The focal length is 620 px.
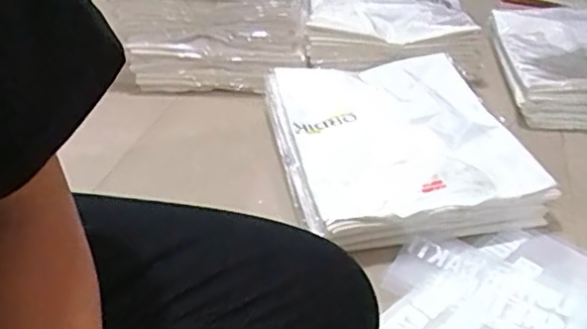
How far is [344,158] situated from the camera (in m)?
0.753

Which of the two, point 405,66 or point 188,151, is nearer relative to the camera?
point 405,66

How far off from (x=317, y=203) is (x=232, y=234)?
216mm

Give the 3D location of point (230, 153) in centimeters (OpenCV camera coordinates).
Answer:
(-10.3, -1.9, 102.1)

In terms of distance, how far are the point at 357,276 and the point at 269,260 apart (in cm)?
7.4

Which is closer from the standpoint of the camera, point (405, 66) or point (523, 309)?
point (523, 309)

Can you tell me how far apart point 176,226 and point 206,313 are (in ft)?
0.264

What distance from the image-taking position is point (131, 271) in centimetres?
45.5

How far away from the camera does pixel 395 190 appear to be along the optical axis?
27.47 inches

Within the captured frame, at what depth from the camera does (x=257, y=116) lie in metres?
0.988

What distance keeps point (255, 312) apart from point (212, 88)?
631mm

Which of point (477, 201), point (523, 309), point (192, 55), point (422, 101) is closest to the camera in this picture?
point (523, 309)

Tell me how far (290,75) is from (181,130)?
0.246 metres

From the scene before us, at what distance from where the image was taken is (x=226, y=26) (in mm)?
968

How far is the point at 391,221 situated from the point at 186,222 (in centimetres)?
27.8

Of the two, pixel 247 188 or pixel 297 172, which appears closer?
pixel 297 172

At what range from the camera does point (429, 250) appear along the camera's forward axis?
27.32 inches

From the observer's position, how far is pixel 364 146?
2.514ft

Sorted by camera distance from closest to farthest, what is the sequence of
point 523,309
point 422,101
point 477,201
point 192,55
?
point 523,309
point 477,201
point 422,101
point 192,55

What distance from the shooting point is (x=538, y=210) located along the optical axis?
2.344ft

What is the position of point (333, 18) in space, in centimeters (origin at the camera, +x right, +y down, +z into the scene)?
(6.9, -25.1, 107.0)

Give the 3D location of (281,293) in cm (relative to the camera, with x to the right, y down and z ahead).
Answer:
(-0.9, 9.5, 45.9)

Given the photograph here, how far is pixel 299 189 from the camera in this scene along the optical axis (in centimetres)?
73.9
